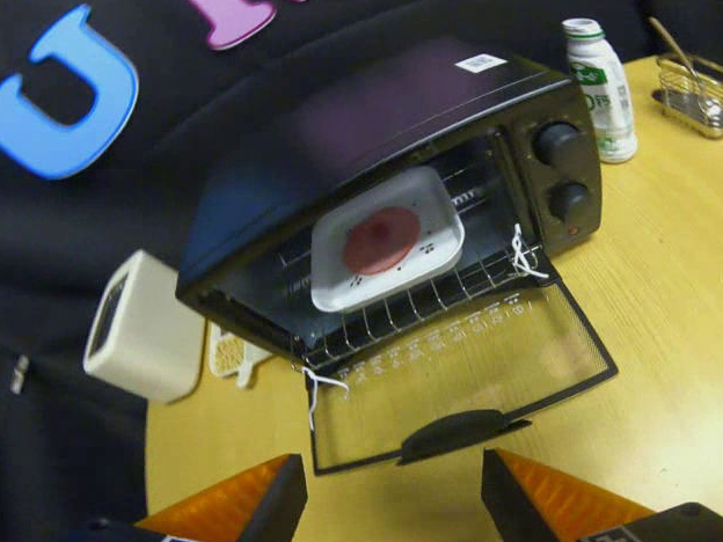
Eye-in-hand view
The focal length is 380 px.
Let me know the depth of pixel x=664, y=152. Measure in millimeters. 325 millimeters
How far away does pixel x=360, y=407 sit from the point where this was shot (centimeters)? 35.7 centimeters
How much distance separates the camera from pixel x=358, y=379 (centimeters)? 37.6 centimeters
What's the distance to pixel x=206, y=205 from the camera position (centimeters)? 33.9 centimeters
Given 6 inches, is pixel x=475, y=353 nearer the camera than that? no
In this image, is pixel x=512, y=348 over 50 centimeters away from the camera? no
